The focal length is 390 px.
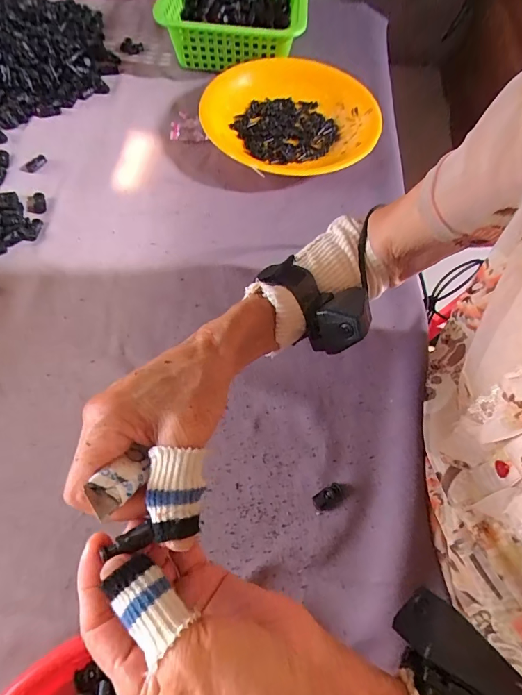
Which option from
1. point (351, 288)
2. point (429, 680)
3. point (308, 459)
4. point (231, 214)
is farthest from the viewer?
point (231, 214)

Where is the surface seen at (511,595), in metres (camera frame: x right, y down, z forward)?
(0.180, 0.178, 0.282)

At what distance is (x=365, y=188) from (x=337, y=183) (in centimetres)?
3.9

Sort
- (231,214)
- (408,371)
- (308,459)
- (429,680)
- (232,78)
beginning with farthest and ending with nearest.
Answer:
(232,78)
(231,214)
(408,371)
(308,459)
(429,680)

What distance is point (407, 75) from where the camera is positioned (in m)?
1.445

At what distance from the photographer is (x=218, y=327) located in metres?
0.244

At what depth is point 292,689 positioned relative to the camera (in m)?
0.168

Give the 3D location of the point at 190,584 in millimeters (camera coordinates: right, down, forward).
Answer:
(-39, 132, 219)

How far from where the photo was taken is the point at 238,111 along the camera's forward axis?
56.7 cm

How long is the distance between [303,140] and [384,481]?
1.529 feet

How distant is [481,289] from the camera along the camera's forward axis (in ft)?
0.880

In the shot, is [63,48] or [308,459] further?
[63,48]

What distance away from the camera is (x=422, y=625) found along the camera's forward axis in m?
0.217

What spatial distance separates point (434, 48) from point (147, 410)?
1847mm

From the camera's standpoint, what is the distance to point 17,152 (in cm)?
52.2

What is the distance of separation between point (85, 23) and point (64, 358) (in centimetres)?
60.1

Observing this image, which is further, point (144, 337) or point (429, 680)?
point (144, 337)

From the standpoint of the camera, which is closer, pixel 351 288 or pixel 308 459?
pixel 351 288

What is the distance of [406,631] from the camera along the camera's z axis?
22.2cm

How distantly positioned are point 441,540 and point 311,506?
110 mm

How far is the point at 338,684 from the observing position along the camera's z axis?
0.184 meters

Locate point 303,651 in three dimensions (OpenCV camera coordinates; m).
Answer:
(0.020, 0.142, 0.184)

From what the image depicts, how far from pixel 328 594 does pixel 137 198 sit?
1.583ft
